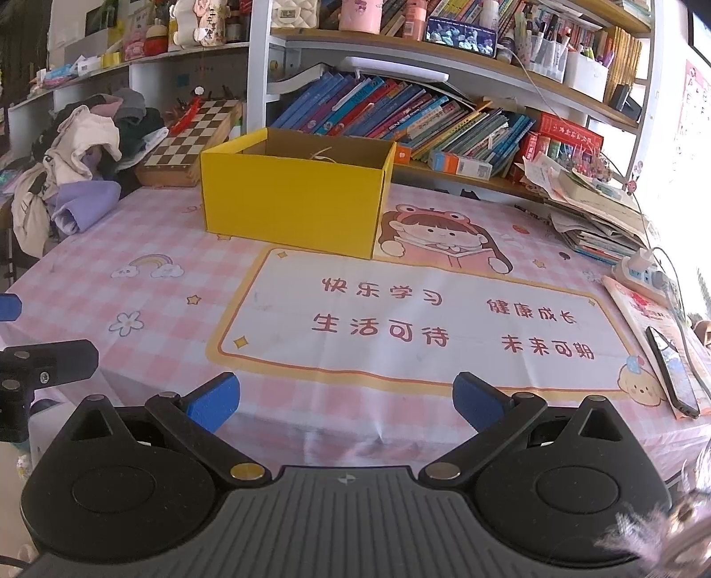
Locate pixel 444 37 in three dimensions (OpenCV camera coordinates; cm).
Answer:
(21.3, -54.6, 52.0)

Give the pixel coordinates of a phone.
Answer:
(673,371)

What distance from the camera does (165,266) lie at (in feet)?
1.217

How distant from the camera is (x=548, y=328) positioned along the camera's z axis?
0.346 metres

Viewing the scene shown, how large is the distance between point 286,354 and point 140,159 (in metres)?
0.589

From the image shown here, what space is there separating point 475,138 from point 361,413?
0.713 meters

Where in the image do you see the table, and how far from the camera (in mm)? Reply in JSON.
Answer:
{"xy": [147, 311], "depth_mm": 304}

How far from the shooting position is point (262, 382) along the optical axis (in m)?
0.257

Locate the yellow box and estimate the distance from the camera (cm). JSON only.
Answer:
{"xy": [291, 205], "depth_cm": 39.3}

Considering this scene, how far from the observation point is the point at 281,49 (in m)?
0.727

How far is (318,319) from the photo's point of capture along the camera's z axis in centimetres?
32.4

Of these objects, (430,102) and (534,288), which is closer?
(534,288)

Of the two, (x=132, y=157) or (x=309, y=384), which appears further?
(x=132, y=157)

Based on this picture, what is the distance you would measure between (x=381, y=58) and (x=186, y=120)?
518mm

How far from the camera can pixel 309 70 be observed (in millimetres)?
609

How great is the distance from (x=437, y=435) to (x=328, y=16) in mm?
810

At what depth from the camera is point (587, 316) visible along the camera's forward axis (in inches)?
14.70

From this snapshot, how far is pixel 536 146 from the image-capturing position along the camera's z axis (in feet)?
2.218

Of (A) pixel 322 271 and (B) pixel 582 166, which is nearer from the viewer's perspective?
(A) pixel 322 271

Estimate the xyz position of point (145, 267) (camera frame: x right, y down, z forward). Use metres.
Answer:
(-0.249, -0.035, 0.363)
